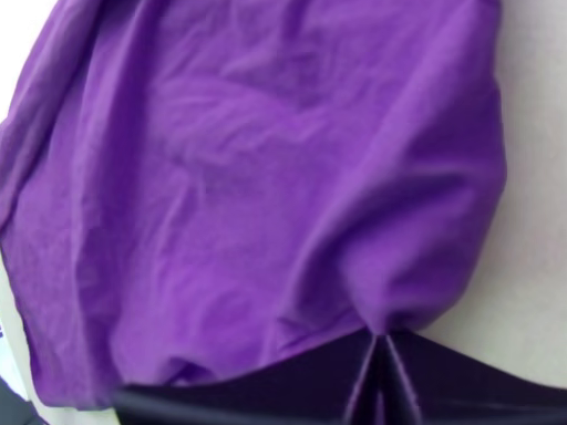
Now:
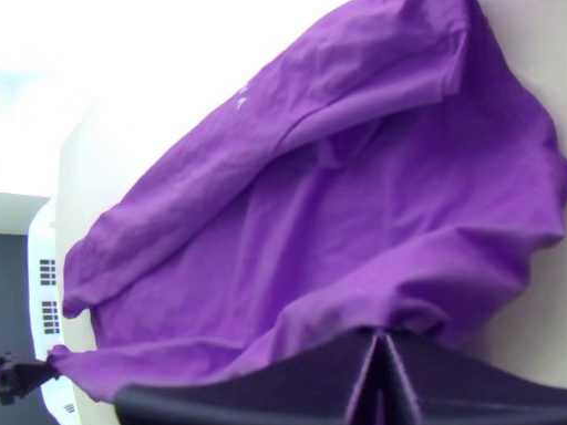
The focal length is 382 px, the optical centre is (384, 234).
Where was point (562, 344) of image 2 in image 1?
[514, 159]
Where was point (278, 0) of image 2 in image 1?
out of view
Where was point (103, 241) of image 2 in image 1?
out of view
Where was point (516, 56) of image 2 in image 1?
out of view
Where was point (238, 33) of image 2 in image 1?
out of view
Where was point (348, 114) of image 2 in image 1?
out of view
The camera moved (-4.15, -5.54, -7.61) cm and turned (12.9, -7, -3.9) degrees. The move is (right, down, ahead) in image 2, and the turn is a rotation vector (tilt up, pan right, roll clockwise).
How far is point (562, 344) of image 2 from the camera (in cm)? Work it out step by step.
In image 1: (514, 159)
Lens distortion: too large to triangulate
Depth by eye ≈ 18.6 cm
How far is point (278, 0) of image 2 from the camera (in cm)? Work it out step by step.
In image 1: out of view, so can't triangulate
Depth by eye ≈ 29.5 cm
